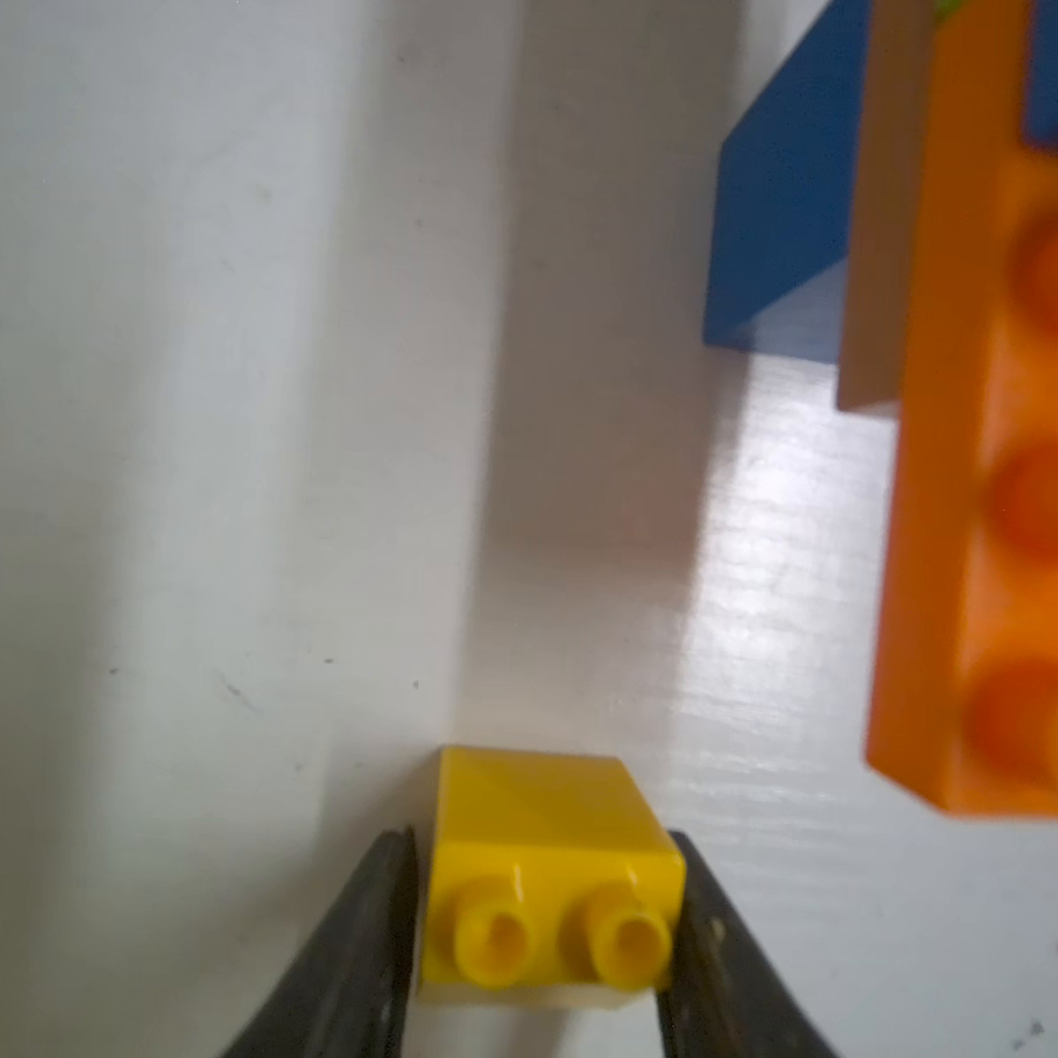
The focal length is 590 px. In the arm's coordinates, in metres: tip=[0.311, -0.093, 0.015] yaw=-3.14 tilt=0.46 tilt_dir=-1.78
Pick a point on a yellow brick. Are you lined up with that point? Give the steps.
Yellow brick: pixel (558, 865)
Going straight down, the gripper lands at: (537, 861)
Error right in the image ≈ 0.000 m
Error up in the image ≈ 0.012 m
Image right, in the arm's axes = (cos(yaw), sin(yaw)) = (cos(-3.14), sin(-3.14)) = (-1.000, -0.002)
Image up, in the arm's axes = (-sin(yaw), cos(yaw)) = (0.002, -1.000)
Move = error right × image right + error up × image up = 0.000 × (-1.000, -0.002) + 0.012 × (0.002, -1.000) = (0.000, -0.012) m
Target = tip + move = (0.311, -0.093) + (0.000, -0.012) = (0.311, -0.105) m
Length of the move = √(0.000² + (-0.012)²) = 0.012 m
Lined up (within 0.02 m)? 0.012 < 0.02, so yes
